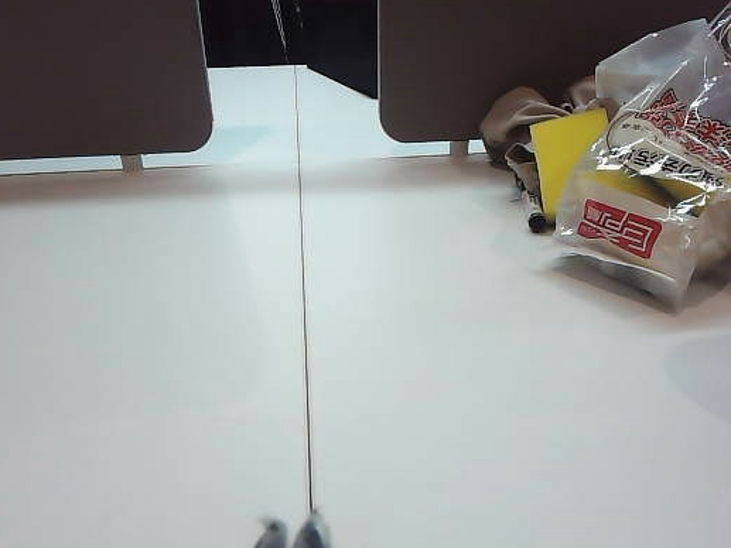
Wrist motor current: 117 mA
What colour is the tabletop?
The tabletop is white.
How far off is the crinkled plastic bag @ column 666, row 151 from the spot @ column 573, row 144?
12 centimetres
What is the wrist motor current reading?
The wrist motor current is 117 mA.
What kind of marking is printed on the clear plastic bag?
The bag has red and black lettering and a red rectangular logo printed on it.
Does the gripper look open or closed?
The gripper looks closed or nearly closed, with its two tips close together.
